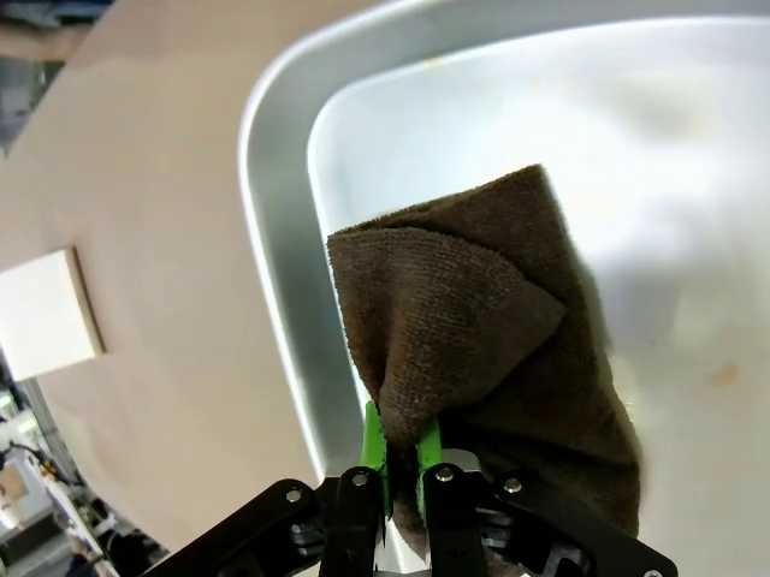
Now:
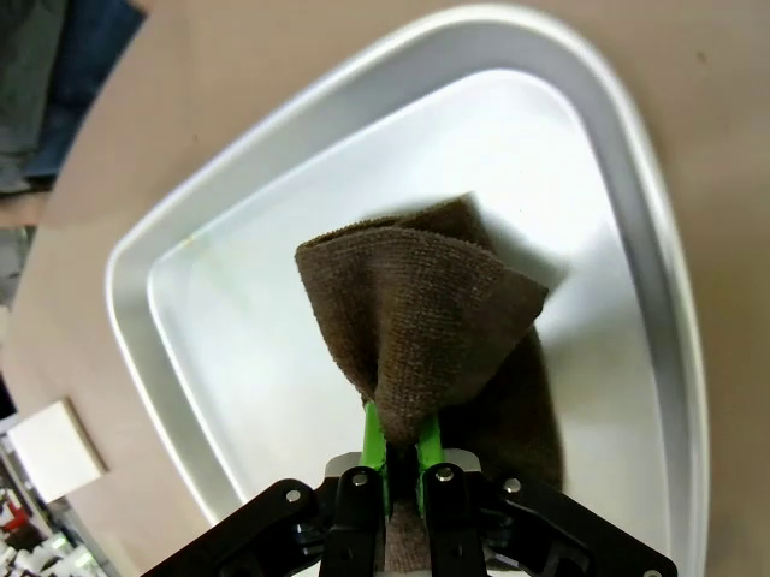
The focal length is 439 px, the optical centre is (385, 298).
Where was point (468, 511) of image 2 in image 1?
on the gripper
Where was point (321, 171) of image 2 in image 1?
[769, 48]
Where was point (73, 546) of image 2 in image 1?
[20, 408]
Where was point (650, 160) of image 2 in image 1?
out of view
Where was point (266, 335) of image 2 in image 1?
[583, 223]
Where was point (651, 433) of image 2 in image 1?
out of view
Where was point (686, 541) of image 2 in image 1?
out of view
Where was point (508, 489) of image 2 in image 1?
on the gripper
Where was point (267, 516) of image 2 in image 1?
on the gripper
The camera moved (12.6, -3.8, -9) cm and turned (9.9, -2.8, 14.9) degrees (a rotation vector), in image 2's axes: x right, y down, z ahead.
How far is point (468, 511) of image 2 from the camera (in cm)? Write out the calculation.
In image 1: it moves with the camera, so can't triangulate
Depth ≈ 8.2 cm
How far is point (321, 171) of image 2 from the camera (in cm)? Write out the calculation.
In image 1: (769, 48)
Lens distortion: too large to triangulate
Depth ≈ 17.7 cm
